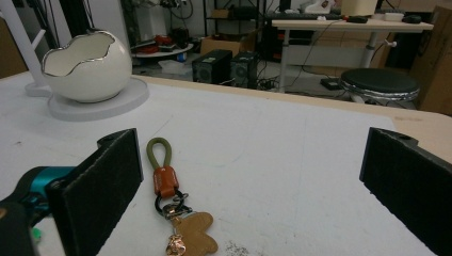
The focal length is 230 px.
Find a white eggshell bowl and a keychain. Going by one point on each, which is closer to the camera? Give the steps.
White eggshell bowl: pixel (86, 67), depth ≈ 33.5 cm
Keychain: pixel (190, 242), depth ≈ 18.6 cm
Compare the depths: 18.6 < 33.5
Answer: keychain
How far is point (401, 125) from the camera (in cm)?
35.7
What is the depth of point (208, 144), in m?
0.306
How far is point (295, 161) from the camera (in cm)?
27.5
